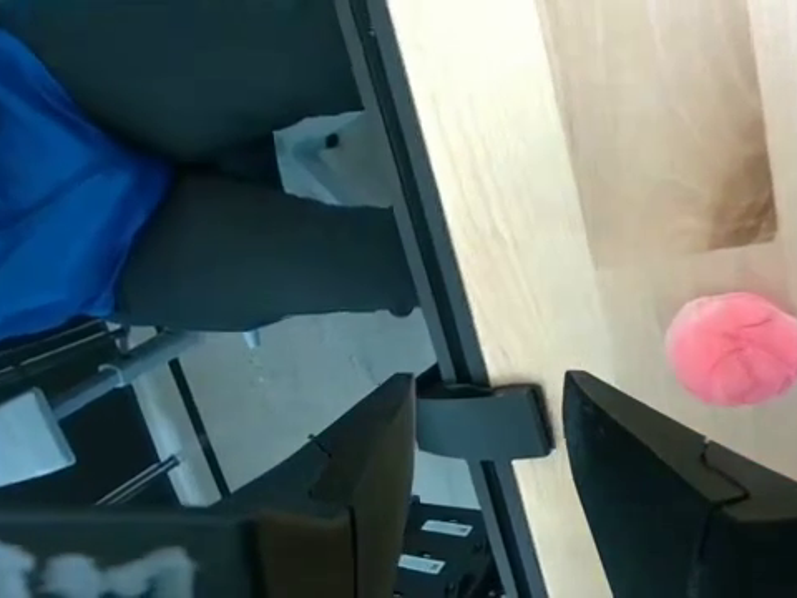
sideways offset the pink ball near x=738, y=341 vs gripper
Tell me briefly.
Close to 5.9cm right.
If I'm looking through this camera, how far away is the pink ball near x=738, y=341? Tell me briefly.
Estimated at 12.3cm.
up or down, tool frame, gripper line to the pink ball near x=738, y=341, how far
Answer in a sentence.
Offset is 0.4cm up.
